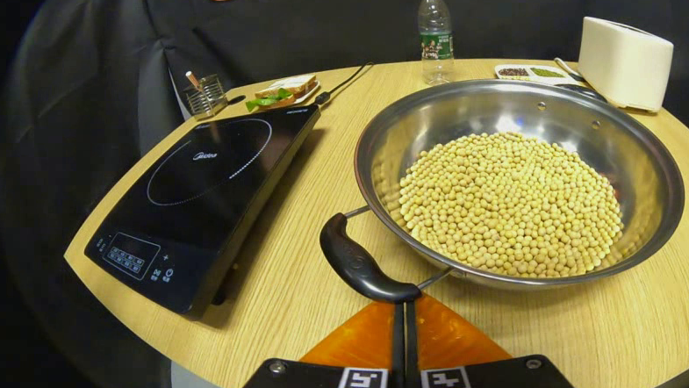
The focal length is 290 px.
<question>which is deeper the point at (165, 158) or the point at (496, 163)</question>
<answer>the point at (165, 158)</answer>
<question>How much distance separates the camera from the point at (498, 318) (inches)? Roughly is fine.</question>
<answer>about 6 inches</answer>
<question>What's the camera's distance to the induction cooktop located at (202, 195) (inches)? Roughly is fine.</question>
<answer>about 10 inches</answer>
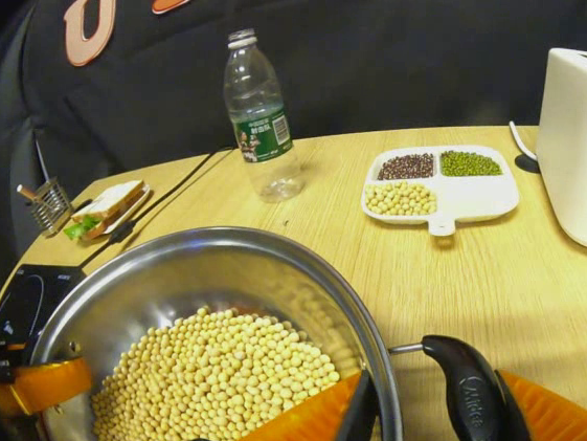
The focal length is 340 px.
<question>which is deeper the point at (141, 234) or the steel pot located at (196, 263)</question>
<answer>the point at (141, 234)</answer>
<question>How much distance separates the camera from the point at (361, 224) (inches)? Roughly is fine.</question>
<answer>about 12 inches</answer>
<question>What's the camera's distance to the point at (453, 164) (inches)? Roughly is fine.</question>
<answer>about 13 inches</answer>
